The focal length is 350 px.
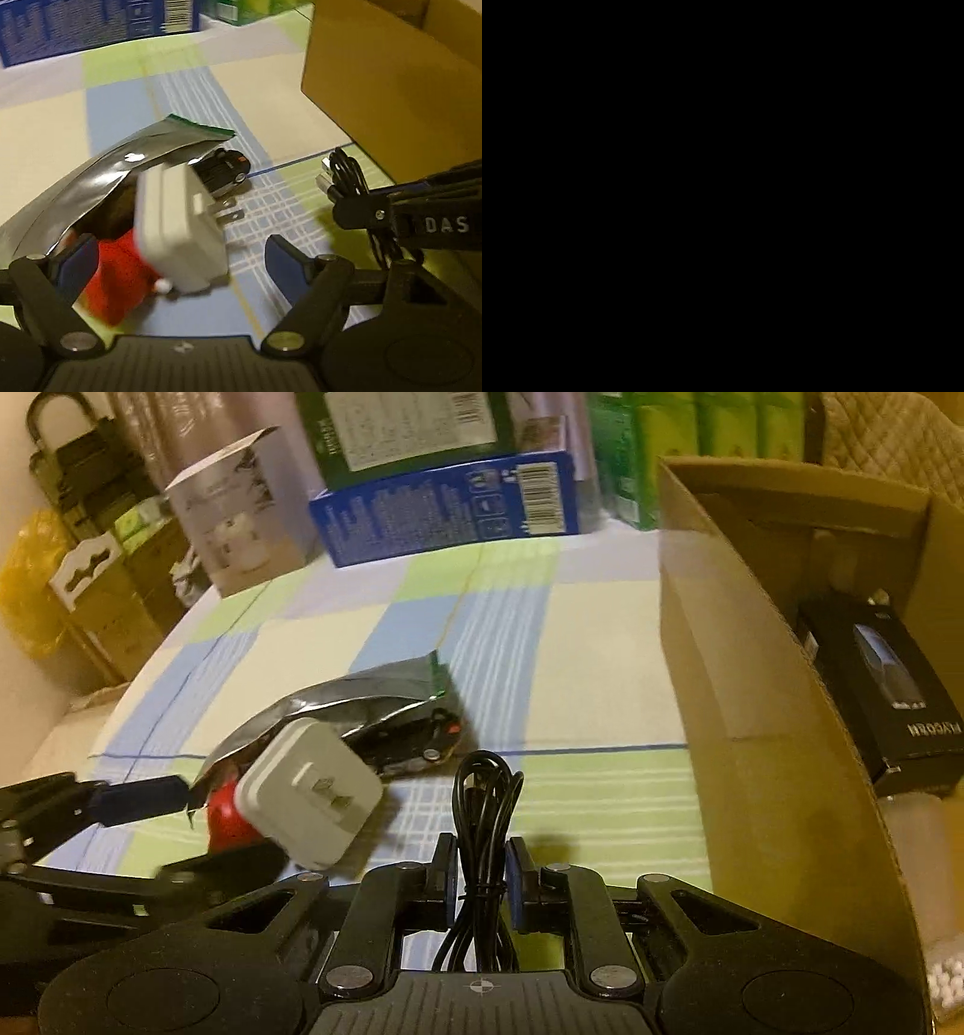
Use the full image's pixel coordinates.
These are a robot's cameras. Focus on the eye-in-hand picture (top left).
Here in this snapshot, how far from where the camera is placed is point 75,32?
375 mm

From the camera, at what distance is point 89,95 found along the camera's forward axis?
0.339m

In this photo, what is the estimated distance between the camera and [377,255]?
0.649 ft

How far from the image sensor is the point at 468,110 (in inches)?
8.04

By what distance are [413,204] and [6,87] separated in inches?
16.37

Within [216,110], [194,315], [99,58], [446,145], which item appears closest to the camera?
[194,315]

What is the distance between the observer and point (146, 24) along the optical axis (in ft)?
1.359

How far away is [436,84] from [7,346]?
275 mm

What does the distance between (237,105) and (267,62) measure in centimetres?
10.7

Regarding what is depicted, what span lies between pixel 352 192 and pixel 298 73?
25.1 centimetres

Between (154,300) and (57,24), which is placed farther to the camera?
(57,24)

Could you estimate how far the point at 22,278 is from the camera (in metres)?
0.078

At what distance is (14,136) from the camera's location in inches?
11.21

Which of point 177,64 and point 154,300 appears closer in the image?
point 154,300

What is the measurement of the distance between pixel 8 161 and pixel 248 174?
210mm

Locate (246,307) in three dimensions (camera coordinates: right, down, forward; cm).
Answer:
(0.5, 7.0, 21.5)

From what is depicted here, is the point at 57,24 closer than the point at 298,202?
No

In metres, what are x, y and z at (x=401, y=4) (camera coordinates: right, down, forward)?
(0.204, -0.219, 0.351)

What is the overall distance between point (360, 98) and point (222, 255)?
0.194 meters

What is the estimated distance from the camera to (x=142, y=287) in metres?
0.188

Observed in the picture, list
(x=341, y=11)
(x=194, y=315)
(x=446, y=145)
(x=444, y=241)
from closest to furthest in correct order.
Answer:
(x=444, y=241) < (x=194, y=315) < (x=446, y=145) < (x=341, y=11)

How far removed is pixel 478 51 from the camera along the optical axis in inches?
13.54

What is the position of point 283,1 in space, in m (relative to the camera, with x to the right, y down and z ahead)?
(0.082, -0.322, 0.533)
